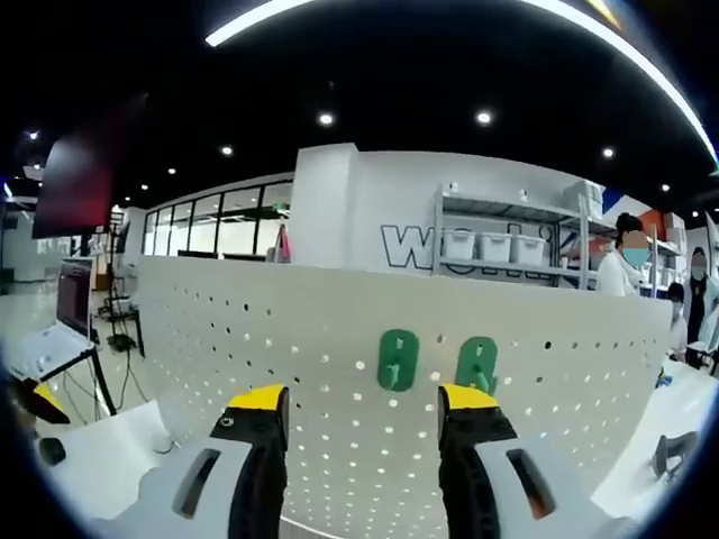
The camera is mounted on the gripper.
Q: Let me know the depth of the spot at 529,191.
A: 2.15 m
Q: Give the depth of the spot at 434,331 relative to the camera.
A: 0.14 m
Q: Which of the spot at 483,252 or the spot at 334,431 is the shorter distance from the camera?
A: the spot at 334,431
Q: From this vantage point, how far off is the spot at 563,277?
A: 1.97 m
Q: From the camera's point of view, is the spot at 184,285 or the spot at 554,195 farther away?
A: the spot at 554,195
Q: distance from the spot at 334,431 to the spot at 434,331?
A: 0.12 m
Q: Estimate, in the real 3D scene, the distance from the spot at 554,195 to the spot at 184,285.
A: 3.27 m
